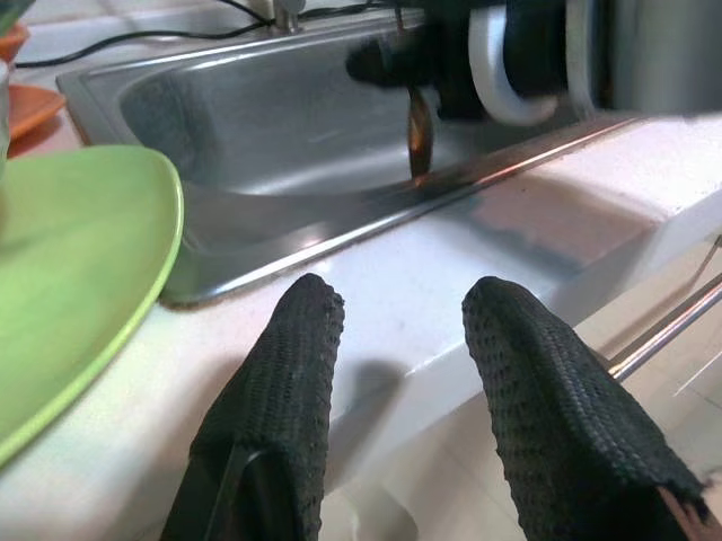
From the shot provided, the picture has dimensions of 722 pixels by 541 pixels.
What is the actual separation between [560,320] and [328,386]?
41mm

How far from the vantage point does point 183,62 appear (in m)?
0.476

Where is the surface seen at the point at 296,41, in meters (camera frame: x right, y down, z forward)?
(-0.083, -0.276, 0.540)

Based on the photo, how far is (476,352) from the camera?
9.2 cm

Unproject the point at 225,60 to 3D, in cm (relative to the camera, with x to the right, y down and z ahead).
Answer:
(-15.5, -23.3, 49.6)

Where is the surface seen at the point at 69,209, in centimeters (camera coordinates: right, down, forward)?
(-13.3, -2.8, 20.2)

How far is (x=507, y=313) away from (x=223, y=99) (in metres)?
0.508

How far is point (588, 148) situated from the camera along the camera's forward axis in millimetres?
251

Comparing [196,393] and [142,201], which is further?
[142,201]

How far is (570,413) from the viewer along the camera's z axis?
0.060 meters

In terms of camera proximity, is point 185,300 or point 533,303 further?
point 185,300

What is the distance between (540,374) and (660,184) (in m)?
0.203

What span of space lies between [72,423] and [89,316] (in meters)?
0.036

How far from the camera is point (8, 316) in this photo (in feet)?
0.484

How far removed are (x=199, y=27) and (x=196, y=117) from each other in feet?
0.461

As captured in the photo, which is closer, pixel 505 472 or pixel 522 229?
pixel 505 472

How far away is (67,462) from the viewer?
0.113 metres

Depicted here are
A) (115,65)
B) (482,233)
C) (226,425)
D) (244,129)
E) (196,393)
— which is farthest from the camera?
(244,129)

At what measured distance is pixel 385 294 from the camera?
0.162 metres

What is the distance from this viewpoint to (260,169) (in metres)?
0.574

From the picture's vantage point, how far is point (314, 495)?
0.065m

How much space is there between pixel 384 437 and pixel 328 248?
74mm

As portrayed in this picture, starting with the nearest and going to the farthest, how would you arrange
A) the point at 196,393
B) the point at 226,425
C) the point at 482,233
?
the point at 226,425, the point at 196,393, the point at 482,233
